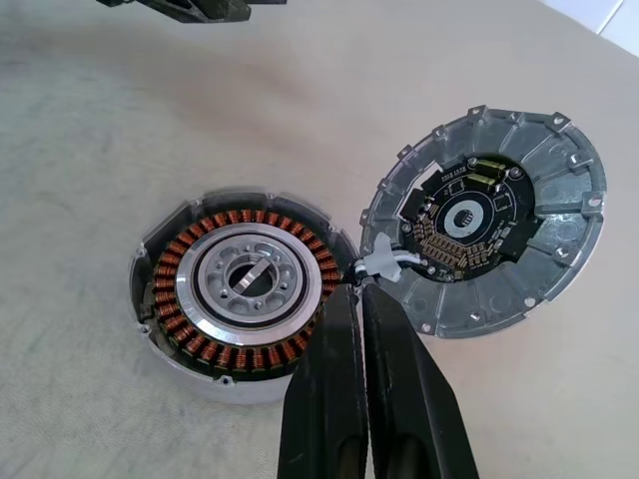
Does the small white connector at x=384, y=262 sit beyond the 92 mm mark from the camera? yes
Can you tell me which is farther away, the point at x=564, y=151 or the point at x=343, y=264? the point at x=343, y=264
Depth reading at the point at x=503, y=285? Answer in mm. 121 mm
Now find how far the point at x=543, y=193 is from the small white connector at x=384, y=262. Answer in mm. 60 mm
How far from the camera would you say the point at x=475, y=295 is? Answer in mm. 126 mm
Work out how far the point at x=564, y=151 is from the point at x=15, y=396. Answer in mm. 210 mm
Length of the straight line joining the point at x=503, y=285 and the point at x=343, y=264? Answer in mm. 70 mm
